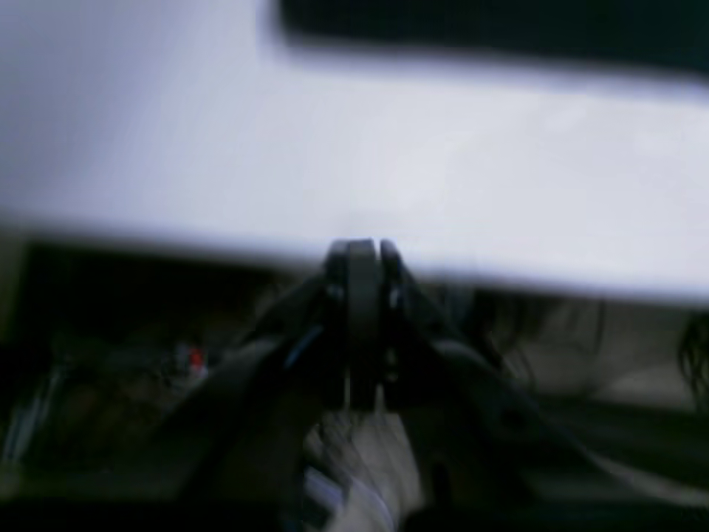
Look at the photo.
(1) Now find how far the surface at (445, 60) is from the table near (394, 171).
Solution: around 6.0 centimetres
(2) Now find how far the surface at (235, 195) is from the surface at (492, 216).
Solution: around 11.1 centimetres
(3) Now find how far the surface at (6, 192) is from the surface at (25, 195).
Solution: around 0.9 centimetres
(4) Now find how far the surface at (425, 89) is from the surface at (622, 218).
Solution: around 10.4 centimetres
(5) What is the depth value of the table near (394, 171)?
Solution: around 17.5 centimetres
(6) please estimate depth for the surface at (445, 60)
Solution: around 18.6 centimetres
